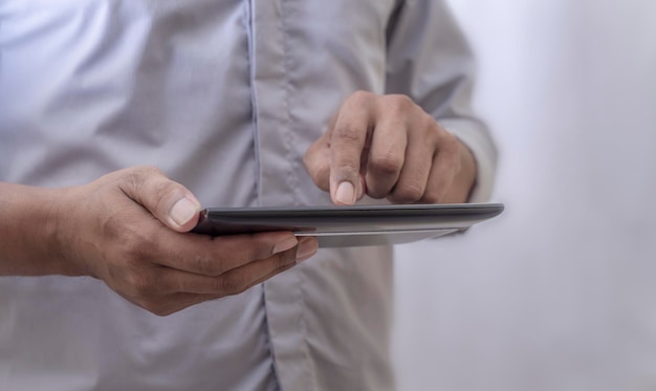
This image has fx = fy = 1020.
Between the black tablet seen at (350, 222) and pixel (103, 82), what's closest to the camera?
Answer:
Looks like the black tablet seen at (350, 222).
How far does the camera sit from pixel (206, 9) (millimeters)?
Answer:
918 millimeters.
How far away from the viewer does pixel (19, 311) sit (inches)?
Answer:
That's 34.5 inches.
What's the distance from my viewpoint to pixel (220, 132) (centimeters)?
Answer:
Approximately 91.1 centimeters.
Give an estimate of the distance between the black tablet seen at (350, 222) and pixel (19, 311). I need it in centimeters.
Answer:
About 37.5 centimeters.
